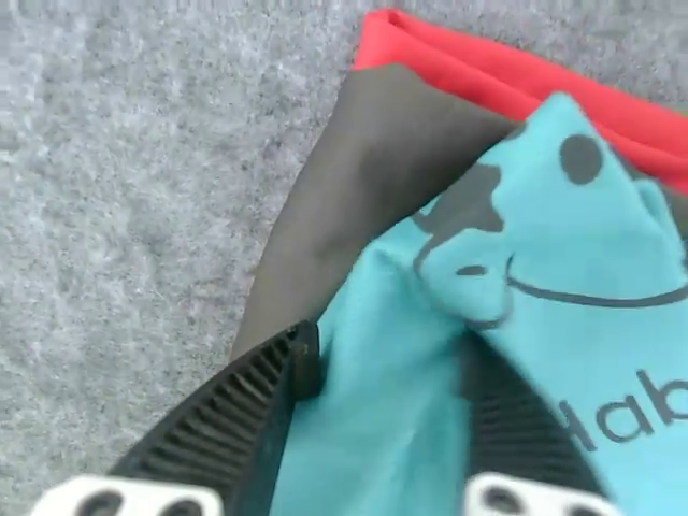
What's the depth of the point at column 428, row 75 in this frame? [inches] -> around 6.1 in
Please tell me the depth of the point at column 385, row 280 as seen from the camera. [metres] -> around 0.123 m
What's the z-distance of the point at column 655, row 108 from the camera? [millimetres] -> around 173 mm
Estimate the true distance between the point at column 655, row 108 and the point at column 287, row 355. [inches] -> around 6.1 in
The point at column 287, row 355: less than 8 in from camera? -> yes
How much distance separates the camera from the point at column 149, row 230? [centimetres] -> around 17.9 cm
